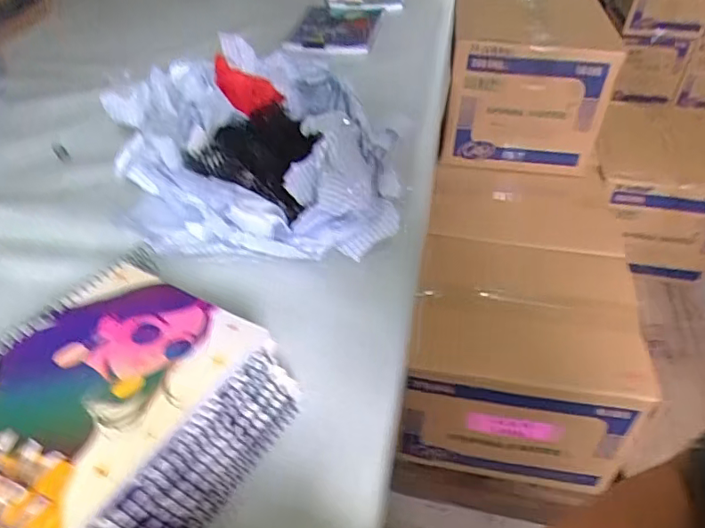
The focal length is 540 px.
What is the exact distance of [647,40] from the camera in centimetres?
188.3

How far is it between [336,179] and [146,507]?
0.33 meters

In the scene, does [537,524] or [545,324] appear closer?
[545,324]

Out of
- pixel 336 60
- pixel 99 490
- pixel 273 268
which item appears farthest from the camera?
pixel 336 60

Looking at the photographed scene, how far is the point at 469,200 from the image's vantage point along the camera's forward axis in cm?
120.3

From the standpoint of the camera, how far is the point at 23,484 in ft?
0.95

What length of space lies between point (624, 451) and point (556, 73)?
0.72 meters

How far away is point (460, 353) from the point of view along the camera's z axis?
0.84 metres

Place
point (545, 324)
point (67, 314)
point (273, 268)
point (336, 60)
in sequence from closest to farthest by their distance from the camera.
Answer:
point (67, 314)
point (273, 268)
point (545, 324)
point (336, 60)

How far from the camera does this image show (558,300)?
95.3 cm

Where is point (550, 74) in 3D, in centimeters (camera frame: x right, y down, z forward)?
(40.1, -38.5, 110.0)

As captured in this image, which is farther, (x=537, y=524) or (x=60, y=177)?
(x=537, y=524)

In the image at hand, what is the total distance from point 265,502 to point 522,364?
1.956ft

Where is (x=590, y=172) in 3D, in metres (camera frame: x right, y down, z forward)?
(0.546, -0.211, 1.245)

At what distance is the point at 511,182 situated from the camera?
1.21m

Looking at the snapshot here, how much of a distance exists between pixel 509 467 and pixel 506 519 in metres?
0.22

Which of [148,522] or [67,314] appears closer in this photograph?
[148,522]

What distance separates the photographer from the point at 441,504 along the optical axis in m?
1.15

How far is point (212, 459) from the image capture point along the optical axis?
0.33 meters

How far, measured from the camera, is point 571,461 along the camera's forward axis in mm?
944

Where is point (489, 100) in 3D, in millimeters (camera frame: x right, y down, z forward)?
(287, -343, 1139)

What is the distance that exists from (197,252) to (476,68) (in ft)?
2.67

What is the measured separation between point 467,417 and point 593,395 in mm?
203
